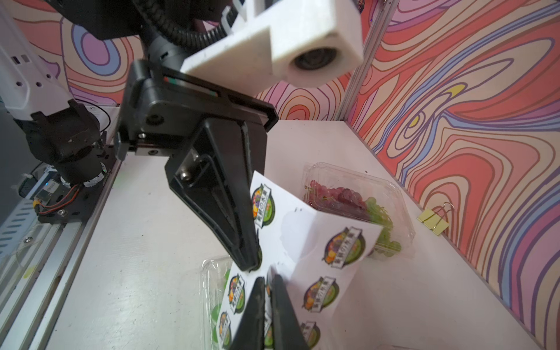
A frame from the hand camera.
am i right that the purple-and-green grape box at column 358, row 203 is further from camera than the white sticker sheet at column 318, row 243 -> Yes.
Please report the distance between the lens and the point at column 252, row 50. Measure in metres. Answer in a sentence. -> The point at column 252, row 50 lies at roughly 0.094 m from the camera.
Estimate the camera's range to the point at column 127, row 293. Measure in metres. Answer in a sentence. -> Seen from the camera, the point at column 127, row 293 lies at a depth of 0.283 m.
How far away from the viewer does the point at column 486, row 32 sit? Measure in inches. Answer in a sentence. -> The z-distance from the camera to the point at column 486, row 32 is 16.0 in.
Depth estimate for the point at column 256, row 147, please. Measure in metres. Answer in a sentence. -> From the viewpoint of this photo, the point at column 256, row 147 is 0.128 m away.
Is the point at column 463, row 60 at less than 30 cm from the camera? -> No.
